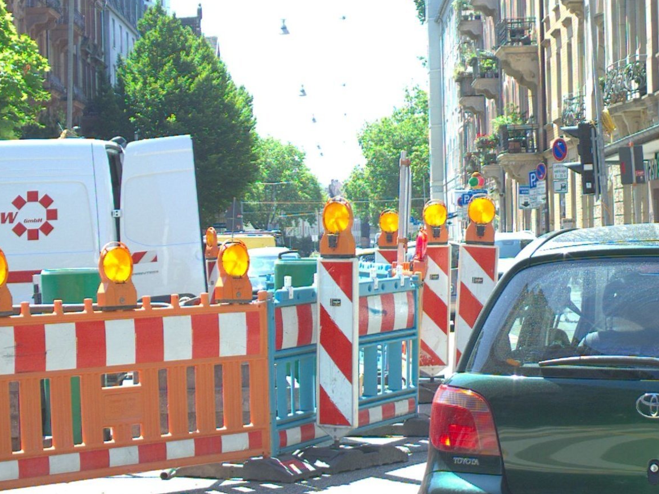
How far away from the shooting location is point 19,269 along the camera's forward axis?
68.0 ft

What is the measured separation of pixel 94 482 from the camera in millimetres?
11322

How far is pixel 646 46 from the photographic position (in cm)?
4435

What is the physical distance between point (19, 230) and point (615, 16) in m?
29.2

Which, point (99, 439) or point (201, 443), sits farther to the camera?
point (99, 439)

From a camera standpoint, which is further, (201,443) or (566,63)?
(566,63)

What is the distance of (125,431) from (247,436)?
4.38 feet

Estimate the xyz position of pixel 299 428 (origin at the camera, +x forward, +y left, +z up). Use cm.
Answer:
(1180, 19, -110)

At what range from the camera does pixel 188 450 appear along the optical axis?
11240 mm

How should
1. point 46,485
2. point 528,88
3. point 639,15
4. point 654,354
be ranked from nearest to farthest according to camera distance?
point 654,354 < point 46,485 < point 639,15 < point 528,88

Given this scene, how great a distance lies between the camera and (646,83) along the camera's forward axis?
42133mm

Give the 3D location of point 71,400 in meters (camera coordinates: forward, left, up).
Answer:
(12.76, 1.68, -0.99)

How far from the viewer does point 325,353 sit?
39.9 ft

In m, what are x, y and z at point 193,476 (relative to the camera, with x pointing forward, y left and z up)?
(11.46, 0.80, -1.34)

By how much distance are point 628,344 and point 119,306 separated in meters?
6.75

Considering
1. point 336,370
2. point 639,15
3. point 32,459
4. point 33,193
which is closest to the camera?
point 32,459

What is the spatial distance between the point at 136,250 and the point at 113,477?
938 centimetres

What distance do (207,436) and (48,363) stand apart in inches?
46.0

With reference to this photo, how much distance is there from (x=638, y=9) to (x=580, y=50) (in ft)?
44.8

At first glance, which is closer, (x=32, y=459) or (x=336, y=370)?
(x=32, y=459)

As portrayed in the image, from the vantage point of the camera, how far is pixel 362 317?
1208 centimetres

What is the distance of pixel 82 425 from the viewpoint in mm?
12580

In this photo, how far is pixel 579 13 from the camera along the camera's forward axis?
57338 mm
